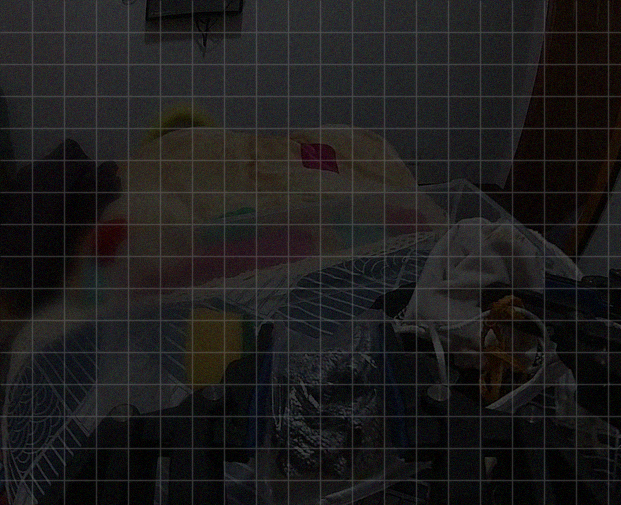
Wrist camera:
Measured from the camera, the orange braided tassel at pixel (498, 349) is 11.3 cm away.
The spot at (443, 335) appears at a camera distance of 12.5 cm.
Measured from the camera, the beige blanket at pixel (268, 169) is 61.0 cm away.
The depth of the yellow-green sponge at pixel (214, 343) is 12.4 cm.
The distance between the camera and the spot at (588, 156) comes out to 127.5 cm.
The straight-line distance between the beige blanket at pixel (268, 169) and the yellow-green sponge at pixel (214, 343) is 52.8 cm.
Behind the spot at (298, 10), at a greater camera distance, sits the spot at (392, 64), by 27.6 cm.
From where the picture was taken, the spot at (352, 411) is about 9.5 cm away.
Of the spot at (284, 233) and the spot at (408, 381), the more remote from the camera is the spot at (284, 233).
